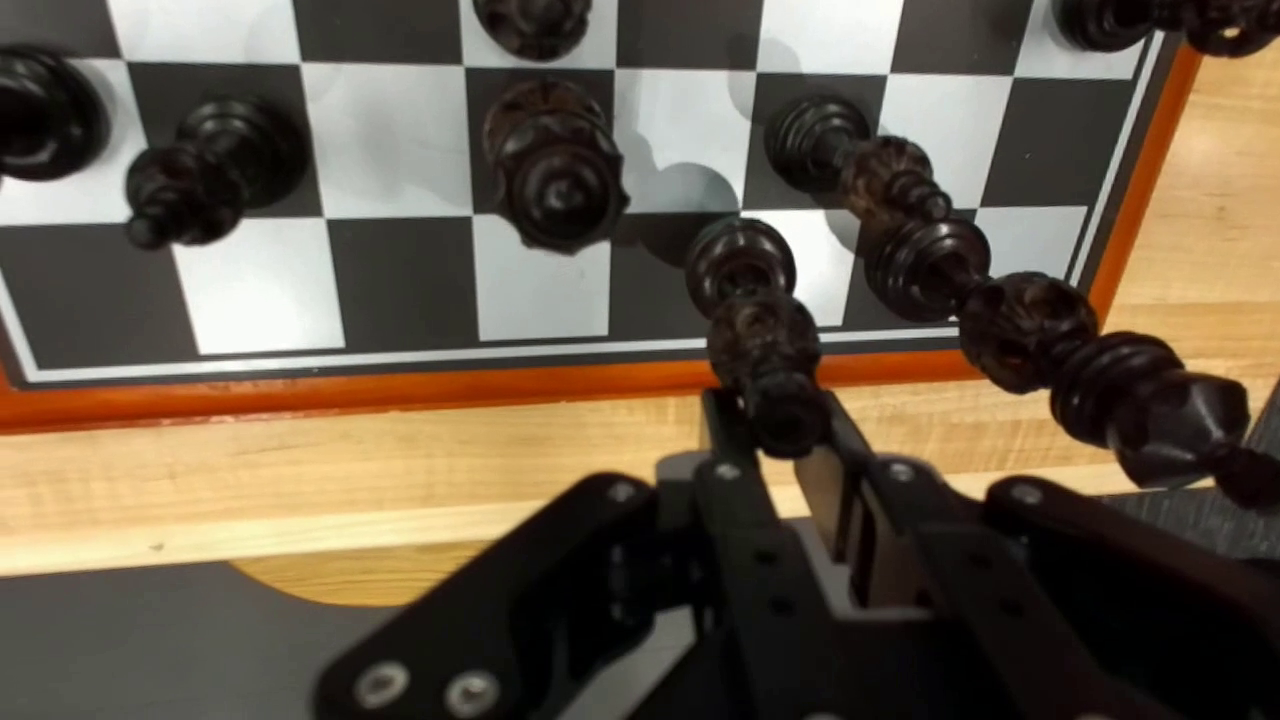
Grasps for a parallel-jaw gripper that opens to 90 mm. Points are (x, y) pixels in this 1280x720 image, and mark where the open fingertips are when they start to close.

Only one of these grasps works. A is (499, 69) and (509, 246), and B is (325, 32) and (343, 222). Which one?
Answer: A

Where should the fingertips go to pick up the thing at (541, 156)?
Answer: [[448, 191], [656, 135]]

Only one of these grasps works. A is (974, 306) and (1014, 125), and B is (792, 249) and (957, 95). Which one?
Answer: B

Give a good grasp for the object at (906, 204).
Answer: [[801, 172], [935, 176]]

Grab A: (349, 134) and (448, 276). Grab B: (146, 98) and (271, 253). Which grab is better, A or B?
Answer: B

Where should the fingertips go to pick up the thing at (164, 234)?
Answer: [[195, 23], [211, 313]]

